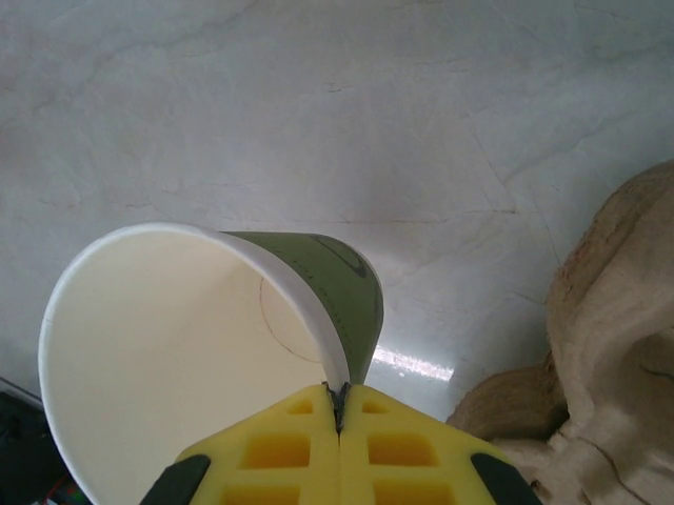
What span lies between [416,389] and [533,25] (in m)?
0.214

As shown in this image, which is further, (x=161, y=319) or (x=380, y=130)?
(x=380, y=130)

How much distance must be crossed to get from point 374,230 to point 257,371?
12.1 centimetres

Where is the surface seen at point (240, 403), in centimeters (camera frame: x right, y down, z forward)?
(-3.5, 5.7, 15.8)

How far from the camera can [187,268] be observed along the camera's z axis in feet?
0.449

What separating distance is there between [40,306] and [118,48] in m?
0.261

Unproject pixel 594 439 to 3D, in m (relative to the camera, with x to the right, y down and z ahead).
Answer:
(0.084, 0.059, 0.131)

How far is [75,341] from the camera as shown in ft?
0.377

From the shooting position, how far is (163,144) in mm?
311

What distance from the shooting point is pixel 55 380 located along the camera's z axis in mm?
112

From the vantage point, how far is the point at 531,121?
8.38 inches

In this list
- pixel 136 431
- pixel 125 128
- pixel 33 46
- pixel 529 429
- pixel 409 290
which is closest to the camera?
pixel 136 431

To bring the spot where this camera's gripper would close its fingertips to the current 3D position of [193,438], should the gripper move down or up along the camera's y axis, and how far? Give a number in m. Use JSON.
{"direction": "down", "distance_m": 0.027}

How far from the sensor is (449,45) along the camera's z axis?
0.222m

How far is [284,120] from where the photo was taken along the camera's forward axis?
0.268 metres

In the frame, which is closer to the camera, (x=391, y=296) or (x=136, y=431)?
(x=136, y=431)

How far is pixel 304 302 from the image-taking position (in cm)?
8.9

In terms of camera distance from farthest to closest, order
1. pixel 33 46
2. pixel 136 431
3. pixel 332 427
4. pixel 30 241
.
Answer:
pixel 30 241 → pixel 33 46 → pixel 136 431 → pixel 332 427

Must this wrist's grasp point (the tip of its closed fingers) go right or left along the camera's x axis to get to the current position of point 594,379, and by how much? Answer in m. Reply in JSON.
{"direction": "right", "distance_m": 0.081}

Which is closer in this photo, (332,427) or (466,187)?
(332,427)

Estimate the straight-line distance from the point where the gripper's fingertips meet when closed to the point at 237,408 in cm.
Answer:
7.7

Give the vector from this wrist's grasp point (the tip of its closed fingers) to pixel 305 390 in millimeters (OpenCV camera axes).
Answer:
(-7, -6, -6)

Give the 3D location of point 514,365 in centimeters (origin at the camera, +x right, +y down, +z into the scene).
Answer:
(10.5, 6.4, 23.7)

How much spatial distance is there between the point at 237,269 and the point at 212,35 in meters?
0.199

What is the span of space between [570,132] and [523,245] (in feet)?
0.202

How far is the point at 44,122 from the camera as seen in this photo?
14.14 inches

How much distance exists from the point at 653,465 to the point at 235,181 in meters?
0.261
